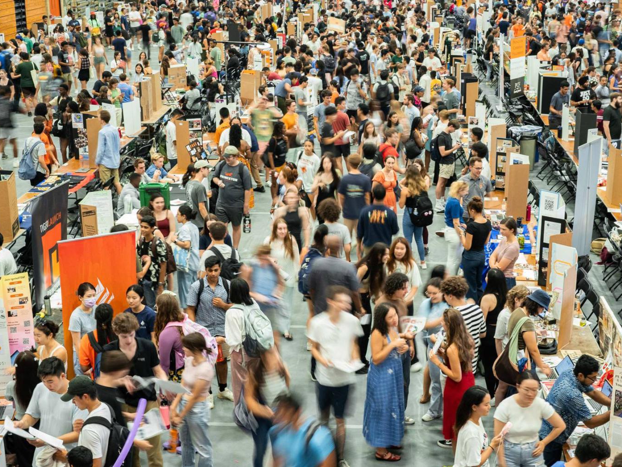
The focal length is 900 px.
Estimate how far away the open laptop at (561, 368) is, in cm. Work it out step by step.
Endpoints: (550, 378), (572, 359)
Actual span ≈ 23.3 cm
Span in pixels = sqrt((572 - 550)^2 + (378 - 359)^2) = 29 px
Depth = focal length * actual span / span in pixels = 900 * 23.3 / 29 = 723.1 cm
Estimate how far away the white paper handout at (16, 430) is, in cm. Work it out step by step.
Endpoints: (4, 419), (34, 439)
Actual span ≈ 22.6 cm
Span in pixels = sqrt((34 - 4)^2 + (439 - 419)^2) = 36 px
Depth = focal length * actual span / span in pixels = 900 * 22.6 / 36 = 565.0 cm
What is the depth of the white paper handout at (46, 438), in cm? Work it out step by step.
Endpoints: (27, 430), (64, 446)
Actual span ≈ 24.6 cm
Span in pixels = sqrt((64 - 27)^2 + (446 - 430)^2) = 40 px
Depth = focal length * actual span / span in pixels = 900 * 24.6 / 40 = 553.5 cm
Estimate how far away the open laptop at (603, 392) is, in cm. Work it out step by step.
Endpoints: (598, 380), (598, 413)
Actual span ≈ 25.3 cm
Span in pixels = 413 - 380 = 33 px
Depth = focal length * actual span / span in pixels = 900 * 25.3 / 33 = 690.0 cm
